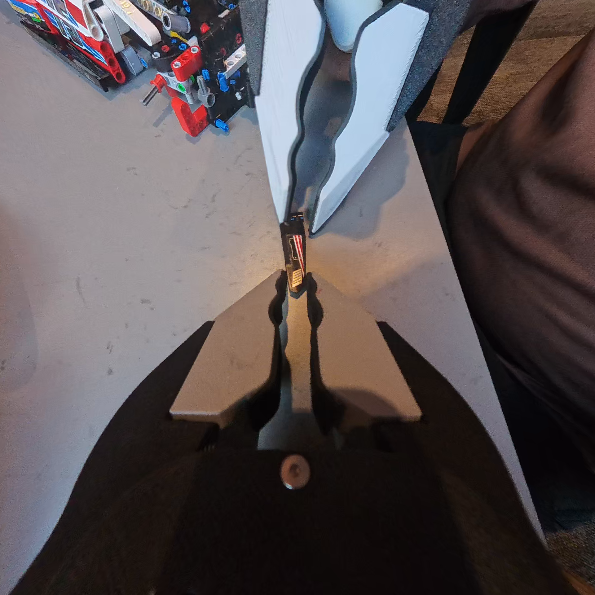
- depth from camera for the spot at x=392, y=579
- 1.5 inches or so.
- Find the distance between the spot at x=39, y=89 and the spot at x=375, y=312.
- My estimate is 11.6 inches.
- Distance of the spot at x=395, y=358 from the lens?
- About 3.1 inches from the camera.
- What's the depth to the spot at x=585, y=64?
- 6.1 inches, roughly.
